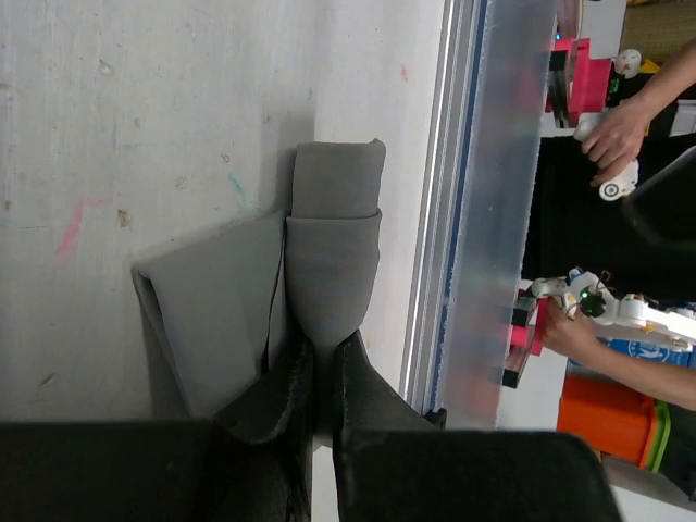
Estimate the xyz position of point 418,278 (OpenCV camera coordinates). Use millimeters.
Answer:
(38, 9, 258)

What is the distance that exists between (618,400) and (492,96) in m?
1.916

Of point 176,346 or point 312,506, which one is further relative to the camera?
point 312,506

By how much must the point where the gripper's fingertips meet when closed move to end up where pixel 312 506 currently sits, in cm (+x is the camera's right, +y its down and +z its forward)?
(-1.0, 8.0, 3.4)

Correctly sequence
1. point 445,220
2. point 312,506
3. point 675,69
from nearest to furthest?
point 312,506 → point 445,220 → point 675,69

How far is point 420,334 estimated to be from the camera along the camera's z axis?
27.7 centimetres

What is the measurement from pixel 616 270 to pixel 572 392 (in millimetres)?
1190

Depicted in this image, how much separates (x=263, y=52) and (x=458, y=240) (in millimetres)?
229

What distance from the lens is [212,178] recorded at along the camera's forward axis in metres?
0.105

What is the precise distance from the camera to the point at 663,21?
6.213 ft

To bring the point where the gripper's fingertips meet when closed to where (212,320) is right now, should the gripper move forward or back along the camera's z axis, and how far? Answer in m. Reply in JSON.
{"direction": "back", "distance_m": 0.044}

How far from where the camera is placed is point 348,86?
0.514ft

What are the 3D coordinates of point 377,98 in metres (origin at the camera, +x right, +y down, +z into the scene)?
(0.010, -0.071, 0.179)

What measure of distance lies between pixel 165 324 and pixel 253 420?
0.104 ft

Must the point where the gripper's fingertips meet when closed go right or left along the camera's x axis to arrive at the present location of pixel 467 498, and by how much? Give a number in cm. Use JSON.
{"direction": "right", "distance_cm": 1.6}

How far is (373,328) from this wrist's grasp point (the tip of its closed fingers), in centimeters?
6.7

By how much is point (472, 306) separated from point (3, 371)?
372 millimetres

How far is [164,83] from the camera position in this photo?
0.089 m

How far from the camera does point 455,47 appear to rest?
10.10 inches

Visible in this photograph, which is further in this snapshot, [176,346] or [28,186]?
[176,346]

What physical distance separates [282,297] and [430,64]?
16.7 centimetres

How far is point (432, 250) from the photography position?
275 mm

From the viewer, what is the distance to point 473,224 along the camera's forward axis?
356 mm

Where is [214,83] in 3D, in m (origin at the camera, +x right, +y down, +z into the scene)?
(-0.034, -0.044, 0.101)

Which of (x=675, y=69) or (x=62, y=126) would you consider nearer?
(x=62, y=126)

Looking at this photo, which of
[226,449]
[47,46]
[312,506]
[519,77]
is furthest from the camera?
[519,77]

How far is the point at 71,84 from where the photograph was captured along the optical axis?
73mm
